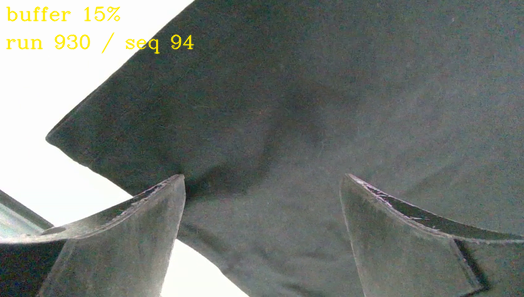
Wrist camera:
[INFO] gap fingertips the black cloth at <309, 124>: 1.8 inches
